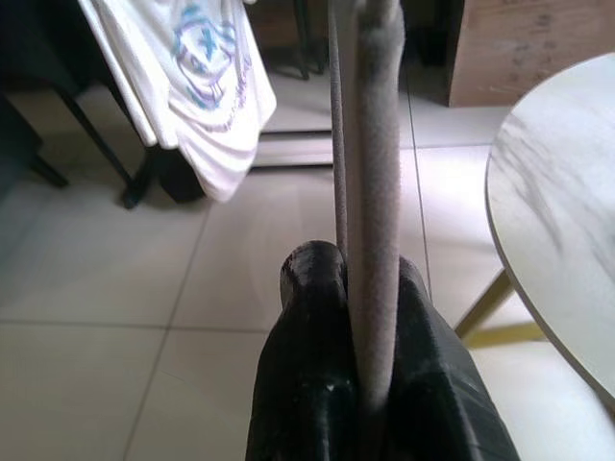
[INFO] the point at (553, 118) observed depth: 40.3 cm
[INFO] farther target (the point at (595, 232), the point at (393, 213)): the point at (595, 232)
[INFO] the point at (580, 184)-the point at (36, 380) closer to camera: the point at (580, 184)
